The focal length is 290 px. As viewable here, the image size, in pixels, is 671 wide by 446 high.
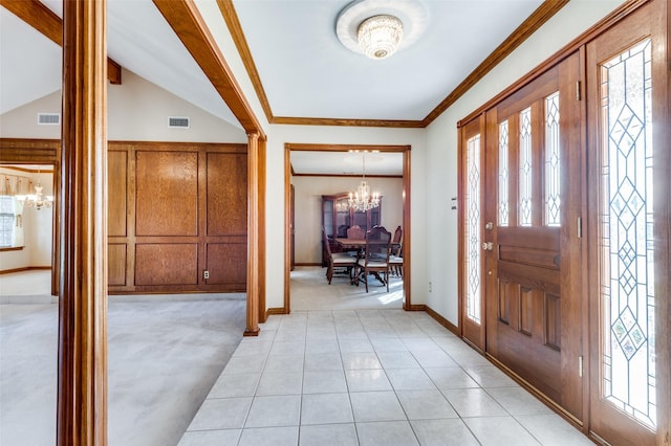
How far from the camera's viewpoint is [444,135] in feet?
11.0

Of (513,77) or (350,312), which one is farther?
(350,312)

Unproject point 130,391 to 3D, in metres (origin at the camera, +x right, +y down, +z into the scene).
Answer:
(-1.47, 1.21, 2.05)

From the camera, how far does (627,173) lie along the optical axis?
4.65 feet

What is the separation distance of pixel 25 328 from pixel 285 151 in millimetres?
3635

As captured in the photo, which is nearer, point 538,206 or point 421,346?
point 538,206

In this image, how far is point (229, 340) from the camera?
293 cm

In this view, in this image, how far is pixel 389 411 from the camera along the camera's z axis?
1751 mm

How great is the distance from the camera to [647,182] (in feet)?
4.37

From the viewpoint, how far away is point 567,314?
1691mm

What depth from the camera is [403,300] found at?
4.09 m

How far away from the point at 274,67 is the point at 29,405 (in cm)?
308

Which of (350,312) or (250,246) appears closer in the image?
(250,246)

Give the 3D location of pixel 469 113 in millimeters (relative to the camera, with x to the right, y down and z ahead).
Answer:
(1314, -1077, 2812)

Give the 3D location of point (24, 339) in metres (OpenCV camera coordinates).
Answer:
(-3.21, 1.21, 2.95)

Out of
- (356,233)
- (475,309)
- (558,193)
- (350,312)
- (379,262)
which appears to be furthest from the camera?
(356,233)

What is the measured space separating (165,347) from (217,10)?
2.87m

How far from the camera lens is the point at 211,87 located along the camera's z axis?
3.36 metres

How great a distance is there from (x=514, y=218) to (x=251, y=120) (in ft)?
8.01

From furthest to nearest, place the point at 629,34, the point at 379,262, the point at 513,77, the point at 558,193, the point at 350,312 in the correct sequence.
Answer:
the point at 379,262, the point at 350,312, the point at 513,77, the point at 558,193, the point at 629,34

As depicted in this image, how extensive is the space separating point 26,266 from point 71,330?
28.8ft

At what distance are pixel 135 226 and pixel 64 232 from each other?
4.33 metres

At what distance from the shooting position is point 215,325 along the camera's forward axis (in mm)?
3387
